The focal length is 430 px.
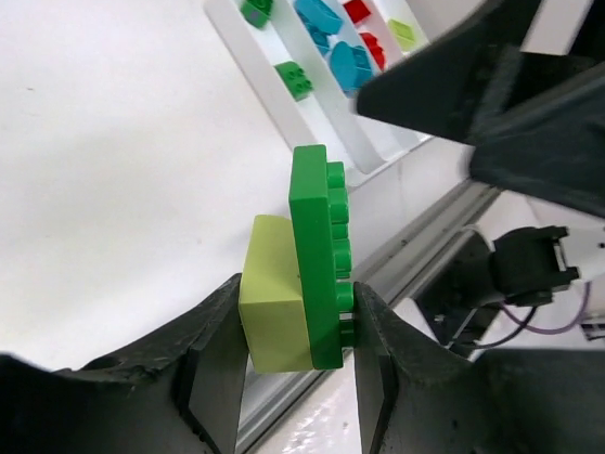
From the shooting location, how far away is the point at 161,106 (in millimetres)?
408

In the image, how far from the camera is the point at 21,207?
0.316 meters

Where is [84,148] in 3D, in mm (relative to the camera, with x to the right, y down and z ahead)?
(-178, -64, 355)

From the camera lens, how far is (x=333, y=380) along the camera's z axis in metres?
0.409

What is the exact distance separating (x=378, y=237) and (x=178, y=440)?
1.516 feet

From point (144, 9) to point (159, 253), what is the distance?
25.2 cm

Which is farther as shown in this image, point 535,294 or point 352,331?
point 535,294

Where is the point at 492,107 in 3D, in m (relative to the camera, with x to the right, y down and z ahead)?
(0.091, -0.057, 0.200)

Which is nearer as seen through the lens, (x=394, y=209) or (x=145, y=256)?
(x=145, y=256)

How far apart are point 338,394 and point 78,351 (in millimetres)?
233

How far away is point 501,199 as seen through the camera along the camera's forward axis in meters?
0.709

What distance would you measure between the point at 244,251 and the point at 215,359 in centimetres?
31.3

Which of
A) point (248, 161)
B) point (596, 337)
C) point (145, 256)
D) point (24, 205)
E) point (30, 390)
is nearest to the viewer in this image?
point (30, 390)

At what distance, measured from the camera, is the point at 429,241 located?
58.3cm

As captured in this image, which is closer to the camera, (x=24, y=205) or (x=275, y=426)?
(x=24, y=205)

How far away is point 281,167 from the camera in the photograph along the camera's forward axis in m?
0.466

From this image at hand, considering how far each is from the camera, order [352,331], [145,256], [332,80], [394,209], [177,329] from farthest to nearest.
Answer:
[394,209]
[332,80]
[145,256]
[352,331]
[177,329]

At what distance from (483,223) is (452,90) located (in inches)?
20.10

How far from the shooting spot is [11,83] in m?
0.340

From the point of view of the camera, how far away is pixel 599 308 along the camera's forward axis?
2.445 feet

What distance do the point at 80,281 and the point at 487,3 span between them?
0.315 m

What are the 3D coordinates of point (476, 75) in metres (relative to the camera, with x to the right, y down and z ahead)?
(0.079, -0.069, 0.192)

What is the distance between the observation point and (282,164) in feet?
1.538
